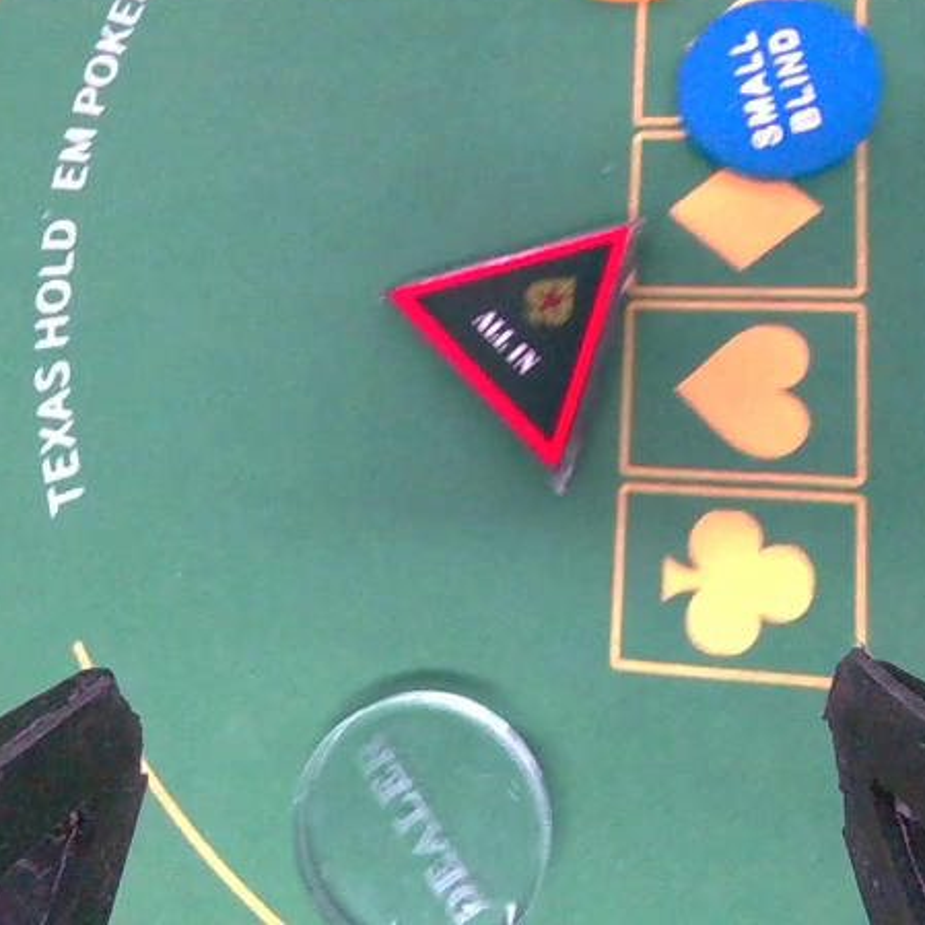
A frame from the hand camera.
(1) How broad is the blue button @ (781, 75)?
Solution: 1.9 inches.
